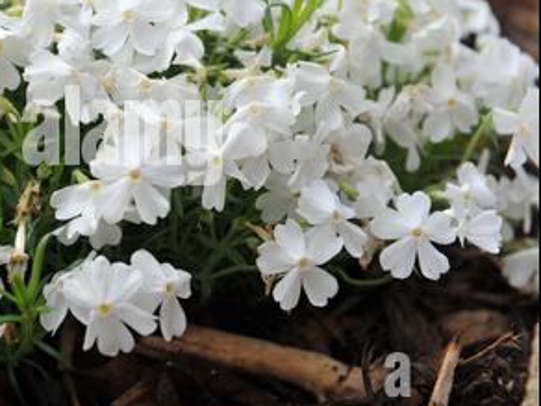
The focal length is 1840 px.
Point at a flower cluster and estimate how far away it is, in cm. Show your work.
Location: (119, 301)
Opposite edges: (49, 303), (189, 295)
Size in pixels = sqrt((189 - 49)^2 + (303 - 295)^2) = 140 px
Actual size ≈ 2.8 cm
Distance from the camera = focal length * actual size / size in pixels = 1840 * 2.8 / 140 = 36.8 cm
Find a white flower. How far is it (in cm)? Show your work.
Location: (108, 304)
Opposite edges: (89, 264), (128, 351)
Size in pixels = sqrt((128 - 89)^2 + (351 - 264)^2) = 95 px
Actual size ≈ 1.9 cm
Distance from the camera = focal length * actual size / size in pixels = 1840 * 1.9 / 95 = 36.8 cm
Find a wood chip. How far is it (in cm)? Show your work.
Location: (267, 362)
Opposite edges: (139, 340), (380, 384)
Size in pixels = sqrt((380 - 139)^2 + (384 - 340)^2) = 245 px
Actual size ≈ 5.5 cm
Distance from the camera = focal length * actual size / size in pixels = 1840 * 5.5 / 245 = 41.3 cm
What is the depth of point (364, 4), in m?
0.42
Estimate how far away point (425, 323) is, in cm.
44.0
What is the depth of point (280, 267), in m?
0.37
